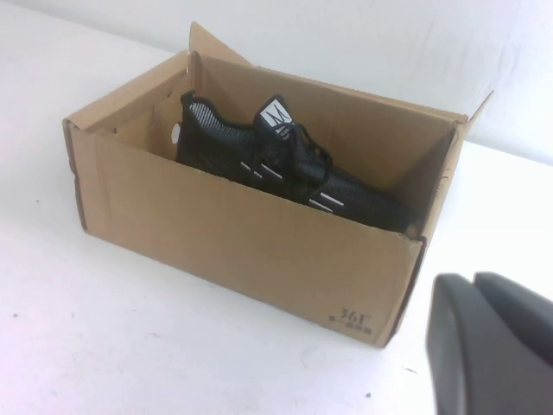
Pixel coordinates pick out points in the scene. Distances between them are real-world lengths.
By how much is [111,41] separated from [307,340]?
2.490 feet

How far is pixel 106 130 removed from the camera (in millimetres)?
498

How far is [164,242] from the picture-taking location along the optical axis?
1.612ft

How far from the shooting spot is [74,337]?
1.439 ft

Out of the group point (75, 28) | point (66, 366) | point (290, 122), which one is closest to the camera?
point (66, 366)

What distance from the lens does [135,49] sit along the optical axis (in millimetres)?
969

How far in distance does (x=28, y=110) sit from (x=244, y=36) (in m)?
0.349

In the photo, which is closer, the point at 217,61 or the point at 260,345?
the point at 260,345

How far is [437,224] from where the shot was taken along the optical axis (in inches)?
24.03

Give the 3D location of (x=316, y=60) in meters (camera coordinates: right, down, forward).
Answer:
(0.073, -0.233, 0.798)

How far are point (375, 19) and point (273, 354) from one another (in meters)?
0.501

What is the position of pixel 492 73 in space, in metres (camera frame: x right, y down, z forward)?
(0.290, -0.183, 0.682)

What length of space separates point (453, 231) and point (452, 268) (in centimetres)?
6.7

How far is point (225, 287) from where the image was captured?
0.497m

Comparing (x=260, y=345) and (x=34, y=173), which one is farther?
(x=34, y=173)

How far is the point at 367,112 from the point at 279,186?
0.132m

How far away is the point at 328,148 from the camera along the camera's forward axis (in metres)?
0.624

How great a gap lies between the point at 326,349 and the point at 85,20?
87.5 cm

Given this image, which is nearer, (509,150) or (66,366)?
(66,366)

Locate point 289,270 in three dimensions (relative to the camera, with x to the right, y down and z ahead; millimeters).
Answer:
(17, 48, 440)

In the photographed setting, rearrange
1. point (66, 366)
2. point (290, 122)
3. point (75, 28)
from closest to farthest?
1. point (66, 366)
2. point (290, 122)
3. point (75, 28)

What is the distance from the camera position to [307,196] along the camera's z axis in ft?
1.827

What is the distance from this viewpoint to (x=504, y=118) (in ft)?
2.305
